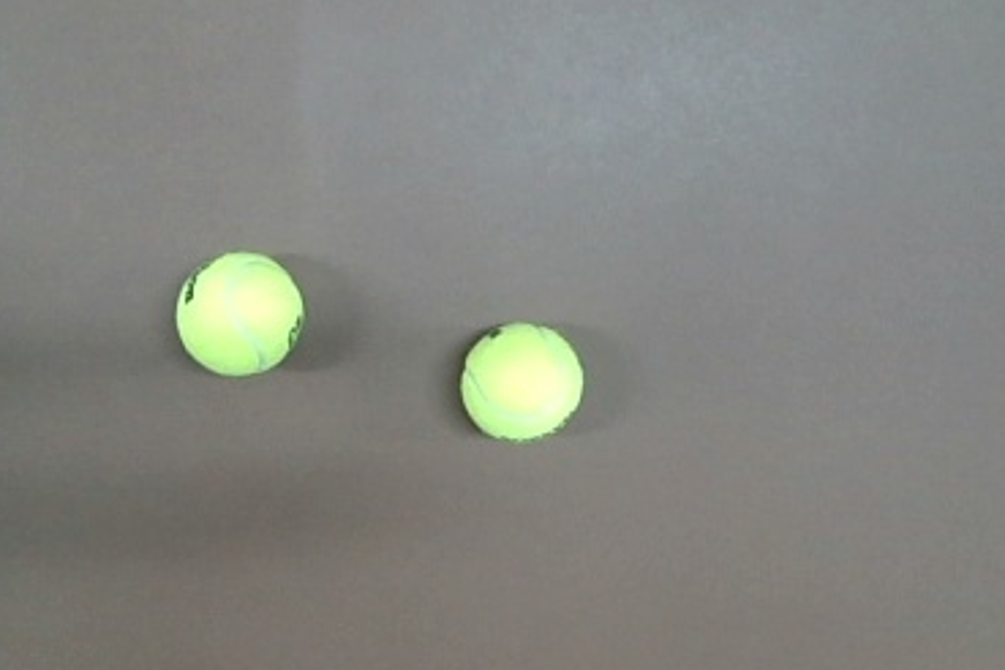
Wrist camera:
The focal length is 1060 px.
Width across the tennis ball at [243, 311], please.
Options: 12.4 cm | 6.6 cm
6.6 cm
